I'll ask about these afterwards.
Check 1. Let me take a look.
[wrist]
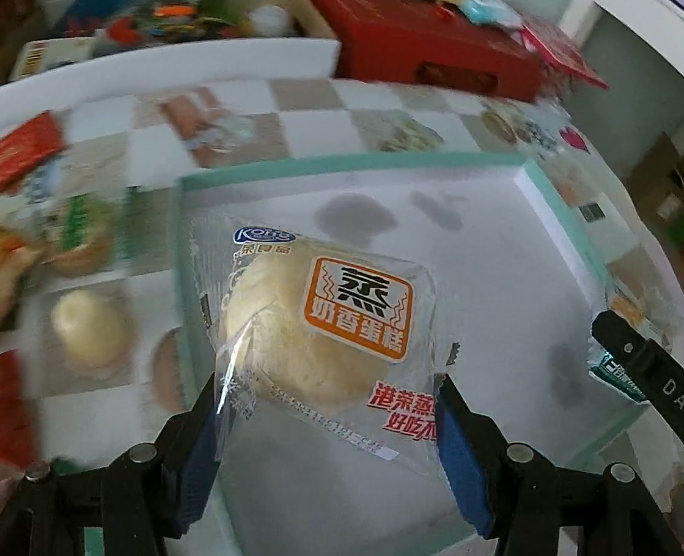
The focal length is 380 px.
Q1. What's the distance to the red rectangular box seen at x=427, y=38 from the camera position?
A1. Approx. 39.2 cm

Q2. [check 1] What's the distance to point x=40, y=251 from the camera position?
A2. Approx. 16.6 cm

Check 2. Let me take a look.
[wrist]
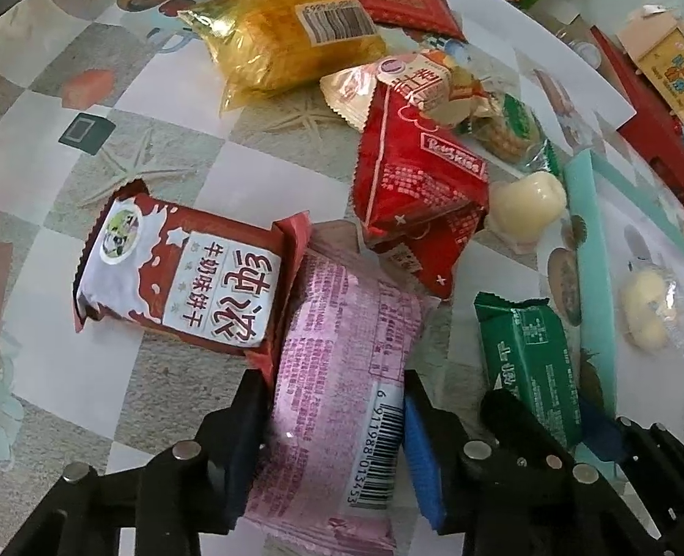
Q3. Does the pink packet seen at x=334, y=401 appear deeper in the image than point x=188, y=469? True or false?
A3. True

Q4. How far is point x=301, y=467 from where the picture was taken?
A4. Approx. 9.2 cm

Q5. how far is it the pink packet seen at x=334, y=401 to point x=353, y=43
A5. Approx. 16.3 cm

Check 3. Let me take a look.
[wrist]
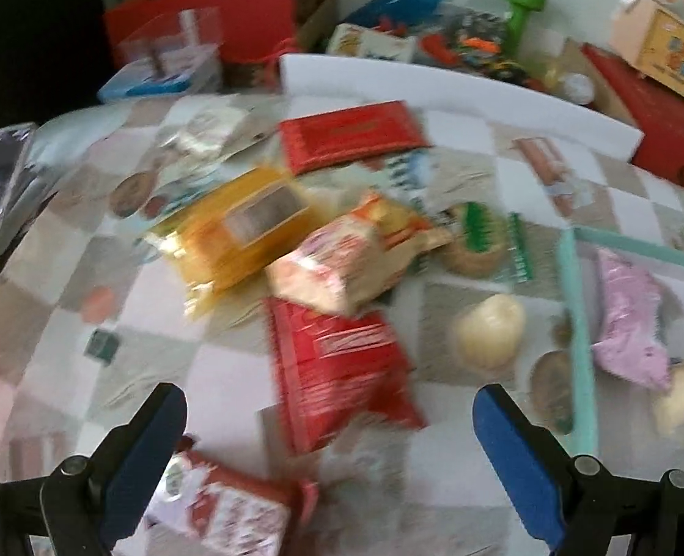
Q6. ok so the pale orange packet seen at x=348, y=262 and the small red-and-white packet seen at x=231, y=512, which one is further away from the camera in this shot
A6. The pale orange packet

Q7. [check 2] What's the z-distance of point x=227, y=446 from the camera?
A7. Approx. 7.7 cm

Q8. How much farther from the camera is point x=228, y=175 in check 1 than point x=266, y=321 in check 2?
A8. 10.6 cm

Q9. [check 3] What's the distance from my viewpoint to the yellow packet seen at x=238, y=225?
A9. Approx. 19.7 cm

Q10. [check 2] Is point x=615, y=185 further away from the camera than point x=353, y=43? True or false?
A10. True

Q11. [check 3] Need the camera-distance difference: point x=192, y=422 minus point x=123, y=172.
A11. Approx. -10.3 cm

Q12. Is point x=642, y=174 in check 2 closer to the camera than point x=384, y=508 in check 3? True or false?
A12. False

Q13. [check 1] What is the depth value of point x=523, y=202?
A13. Approx. 30.0 cm

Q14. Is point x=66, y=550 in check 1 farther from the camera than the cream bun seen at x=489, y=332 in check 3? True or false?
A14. False

